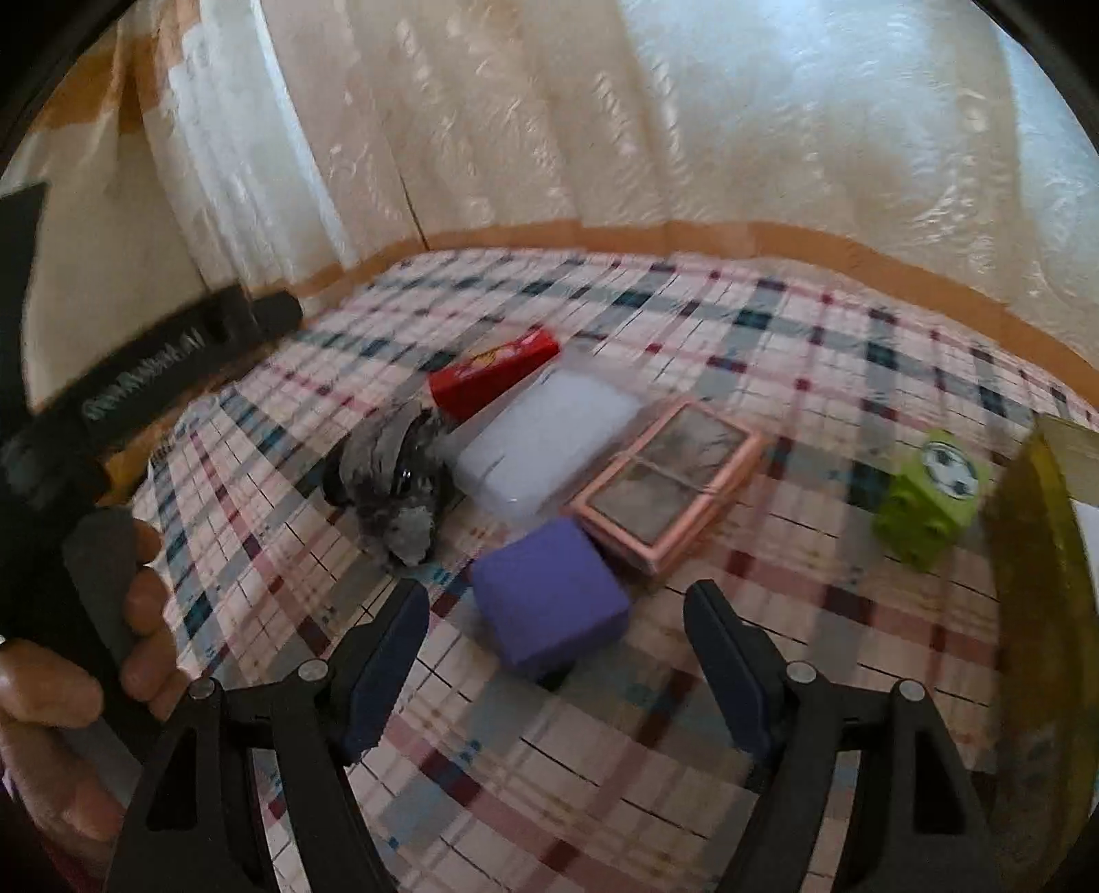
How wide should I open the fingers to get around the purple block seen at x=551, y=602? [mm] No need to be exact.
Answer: approximately 37 mm
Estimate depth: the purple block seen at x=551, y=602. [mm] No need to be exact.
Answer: approximately 115 mm
